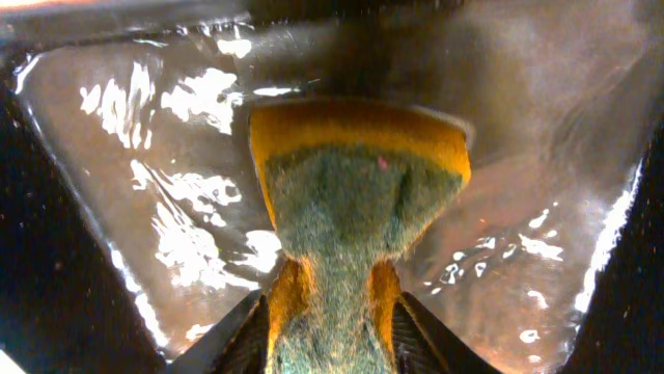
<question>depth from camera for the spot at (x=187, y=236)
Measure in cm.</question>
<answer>11.2 cm</answer>
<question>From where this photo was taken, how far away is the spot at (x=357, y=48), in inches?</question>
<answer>3.2 in</answer>
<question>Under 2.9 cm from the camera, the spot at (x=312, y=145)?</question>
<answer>nope</answer>
